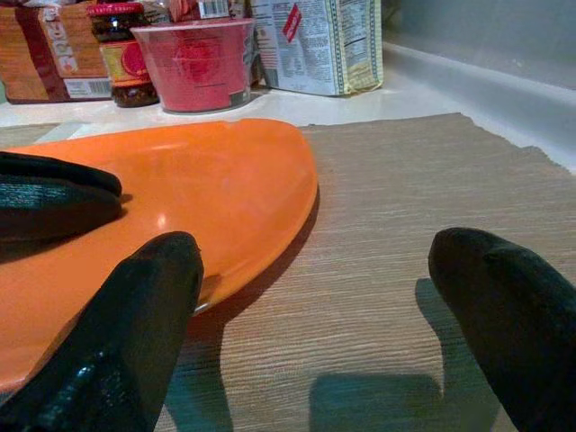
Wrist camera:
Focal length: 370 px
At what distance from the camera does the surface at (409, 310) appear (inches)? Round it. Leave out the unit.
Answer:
5
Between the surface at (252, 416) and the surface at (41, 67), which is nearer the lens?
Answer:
surface at (252, 416)
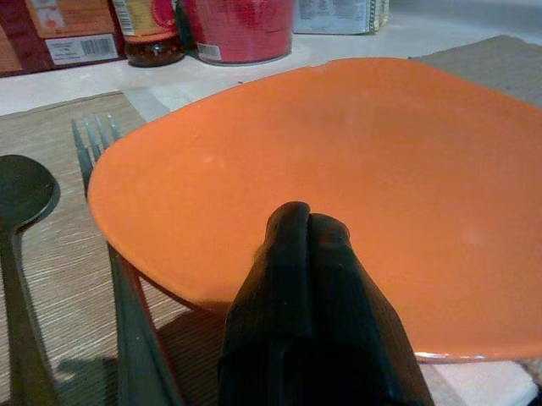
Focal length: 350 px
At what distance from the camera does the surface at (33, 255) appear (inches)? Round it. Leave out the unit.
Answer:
6
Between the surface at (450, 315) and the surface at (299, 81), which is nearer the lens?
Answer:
surface at (450, 315)
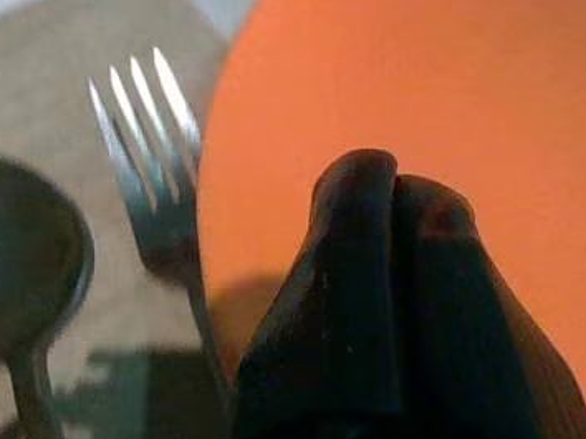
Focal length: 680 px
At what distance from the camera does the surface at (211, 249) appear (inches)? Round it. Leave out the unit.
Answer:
6
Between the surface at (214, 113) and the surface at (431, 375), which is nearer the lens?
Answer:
surface at (431, 375)
